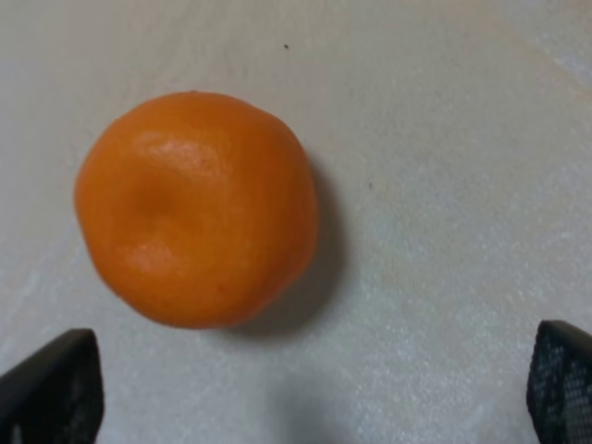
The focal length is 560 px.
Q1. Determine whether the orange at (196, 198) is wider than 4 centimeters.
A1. Yes.

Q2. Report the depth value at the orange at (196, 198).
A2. 0.157 meters.

